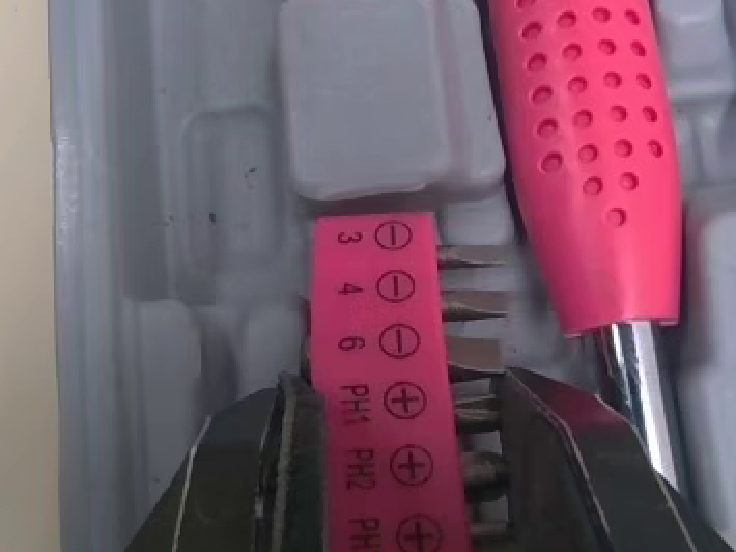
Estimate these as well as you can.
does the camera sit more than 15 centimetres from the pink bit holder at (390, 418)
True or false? false
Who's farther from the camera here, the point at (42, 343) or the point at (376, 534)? point at (42, 343)
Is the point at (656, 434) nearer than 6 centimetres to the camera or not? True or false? false
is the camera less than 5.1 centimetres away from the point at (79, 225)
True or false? false
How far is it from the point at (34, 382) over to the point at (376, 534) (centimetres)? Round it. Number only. 6
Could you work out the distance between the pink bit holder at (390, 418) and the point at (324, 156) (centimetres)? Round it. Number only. 4
